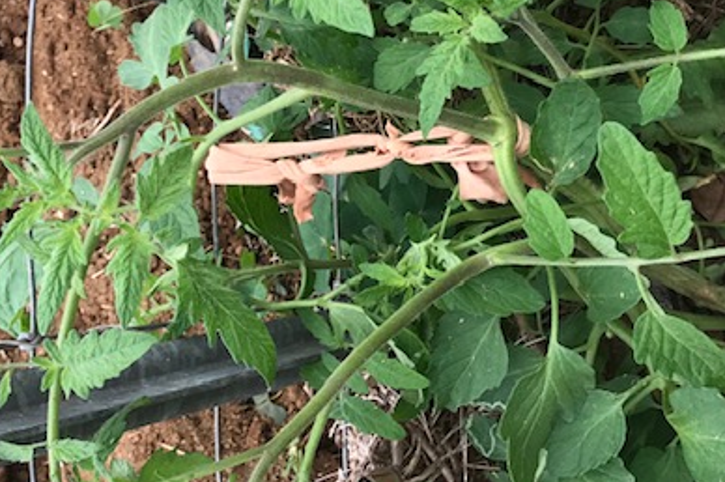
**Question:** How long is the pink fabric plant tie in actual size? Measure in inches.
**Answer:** 7.1 in

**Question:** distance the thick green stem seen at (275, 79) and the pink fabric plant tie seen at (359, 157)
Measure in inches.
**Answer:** 3.9 in

